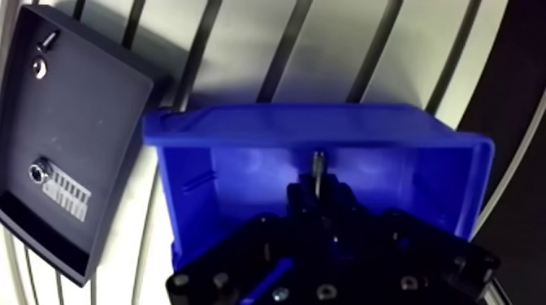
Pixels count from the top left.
- Could you tell me how far apart the spot at pixel [153, 46] and the spot at pixel [310, 30] really are in centimeters?
= 9.9
- Give the 3D distance separating the spot at pixel [362, 62] and the spot at pixel [437, 155]. Answer in centimeters.
= 7.1
- How far apart are the spot at pixel [447, 197] and the spot at pixel [525, 216] in real space, point to point in centimeters?
= 164.2
- Depth check: is the spot at pixel [310, 30] in front of the spot at pixel [525, 216] from the camera's point of view?
= Yes.
